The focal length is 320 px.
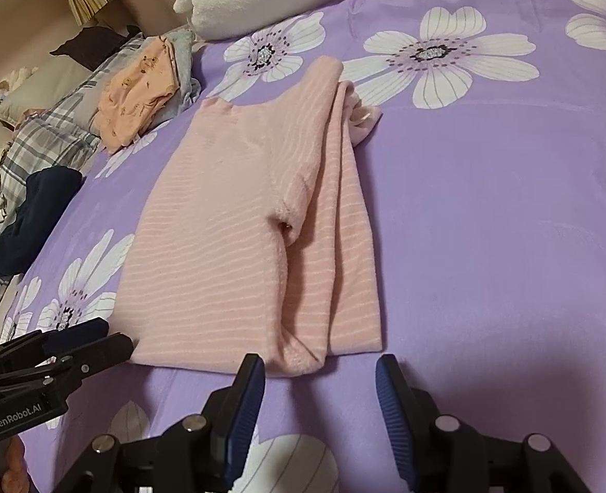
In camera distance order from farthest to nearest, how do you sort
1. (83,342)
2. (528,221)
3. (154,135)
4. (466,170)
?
(154,135)
(83,342)
(466,170)
(528,221)

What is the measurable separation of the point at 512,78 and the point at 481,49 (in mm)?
84

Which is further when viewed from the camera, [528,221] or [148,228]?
[148,228]

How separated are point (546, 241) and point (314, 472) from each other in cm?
15.2

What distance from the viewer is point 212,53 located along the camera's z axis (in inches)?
21.89

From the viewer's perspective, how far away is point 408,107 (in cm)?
23.5

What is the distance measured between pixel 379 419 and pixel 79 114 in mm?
1230

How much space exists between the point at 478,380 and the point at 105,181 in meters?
0.653

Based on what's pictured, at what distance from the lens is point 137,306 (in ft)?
0.646

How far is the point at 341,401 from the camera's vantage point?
0.405ft

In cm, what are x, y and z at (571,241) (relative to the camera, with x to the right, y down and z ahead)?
(13.1, -0.7, 11.5)

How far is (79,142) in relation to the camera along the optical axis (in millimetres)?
840

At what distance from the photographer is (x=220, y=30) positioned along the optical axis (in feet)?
1.672

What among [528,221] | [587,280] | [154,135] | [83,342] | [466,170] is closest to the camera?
[587,280]

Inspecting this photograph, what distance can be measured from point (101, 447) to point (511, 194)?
208 millimetres

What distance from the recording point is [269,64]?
46.9 cm

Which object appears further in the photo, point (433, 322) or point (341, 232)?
point (341, 232)

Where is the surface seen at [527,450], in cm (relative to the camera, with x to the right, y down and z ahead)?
(5.7, 5.1, 5.3)

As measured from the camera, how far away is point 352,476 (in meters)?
0.101

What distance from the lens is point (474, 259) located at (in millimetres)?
136

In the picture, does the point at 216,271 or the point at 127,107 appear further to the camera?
the point at 127,107

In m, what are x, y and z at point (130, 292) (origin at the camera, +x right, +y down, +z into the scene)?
(-0.127, 0.030, 0.206)

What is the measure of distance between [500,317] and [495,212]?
0.198ft
